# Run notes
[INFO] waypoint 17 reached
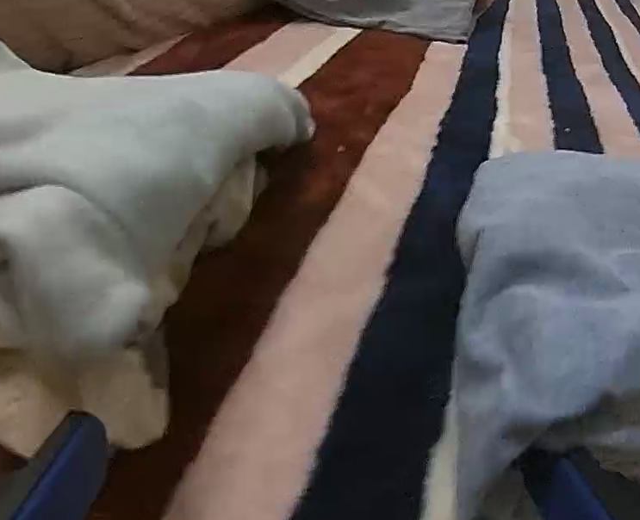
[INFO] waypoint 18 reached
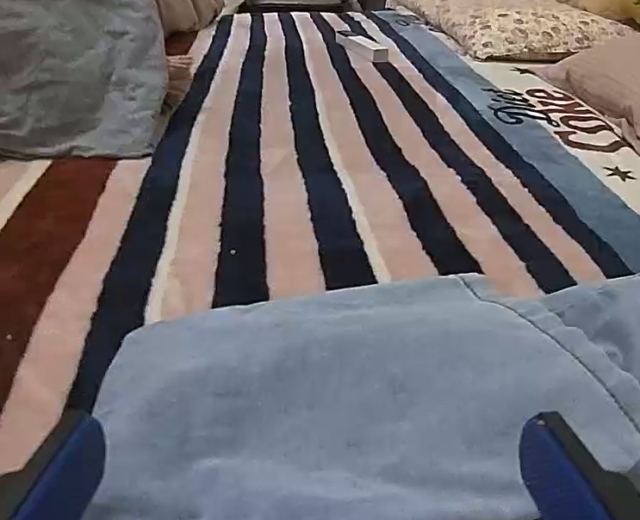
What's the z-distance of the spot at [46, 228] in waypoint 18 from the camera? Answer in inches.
I'd say 14.4 inches.

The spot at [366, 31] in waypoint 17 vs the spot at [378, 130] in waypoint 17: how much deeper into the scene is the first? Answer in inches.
It's 7.0 inches deeper.

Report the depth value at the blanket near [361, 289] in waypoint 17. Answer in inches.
Looks like 7.8 inches.

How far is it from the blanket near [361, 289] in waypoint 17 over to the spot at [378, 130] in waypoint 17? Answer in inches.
Around 5.6 inches, point to point.

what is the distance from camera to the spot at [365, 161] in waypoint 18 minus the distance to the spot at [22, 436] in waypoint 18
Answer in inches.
Something like 11.1 inches.

